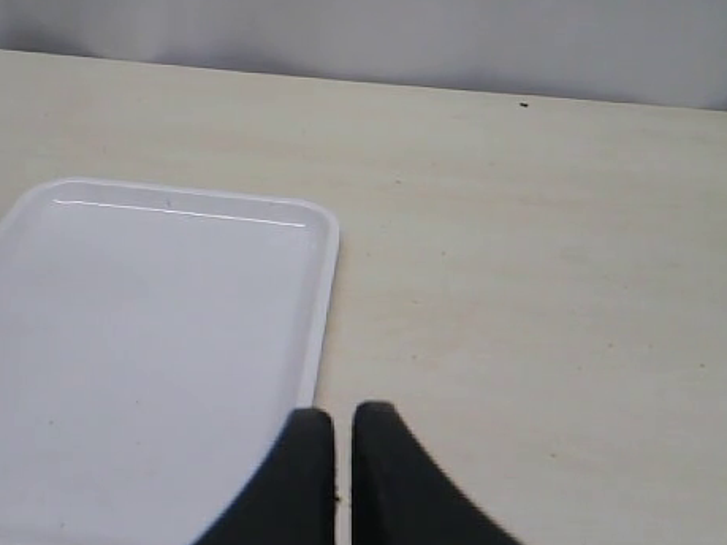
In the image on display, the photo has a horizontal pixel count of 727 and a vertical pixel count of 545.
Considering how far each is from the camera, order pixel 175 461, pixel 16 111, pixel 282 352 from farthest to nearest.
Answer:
pixel 16 111, pixel 282 352, pixel 175 461

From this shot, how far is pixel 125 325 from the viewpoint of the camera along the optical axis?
0.415 meters

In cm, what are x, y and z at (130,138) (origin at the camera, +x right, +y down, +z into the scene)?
(-17.7, -10.2, 58.7)

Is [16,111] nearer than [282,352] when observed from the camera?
No

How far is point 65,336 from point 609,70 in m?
0.500

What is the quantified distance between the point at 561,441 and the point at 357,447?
0.300 m

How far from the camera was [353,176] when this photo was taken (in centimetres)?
56.6

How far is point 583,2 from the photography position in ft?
2.118

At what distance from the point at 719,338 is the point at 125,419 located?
0.324 metres

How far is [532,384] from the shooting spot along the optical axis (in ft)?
1.343

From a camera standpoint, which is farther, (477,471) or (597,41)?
(597,41)

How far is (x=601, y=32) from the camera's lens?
660 mm

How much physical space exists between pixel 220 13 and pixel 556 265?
37.5 centimetres

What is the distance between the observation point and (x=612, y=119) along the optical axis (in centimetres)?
67.3

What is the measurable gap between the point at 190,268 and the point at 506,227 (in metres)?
0.210

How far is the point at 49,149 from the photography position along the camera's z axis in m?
0.565

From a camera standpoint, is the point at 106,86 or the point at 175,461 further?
the point at 106,86

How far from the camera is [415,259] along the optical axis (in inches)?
19.26

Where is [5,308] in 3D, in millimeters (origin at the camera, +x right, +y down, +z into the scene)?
(-196, 19, 418)

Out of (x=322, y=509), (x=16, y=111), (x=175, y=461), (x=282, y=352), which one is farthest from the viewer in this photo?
(x=16, y=111)

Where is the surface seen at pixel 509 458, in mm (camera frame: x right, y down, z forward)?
(67, 86, 368)

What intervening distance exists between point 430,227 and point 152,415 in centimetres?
23.3

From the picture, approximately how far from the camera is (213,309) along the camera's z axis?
43.2 centimetres
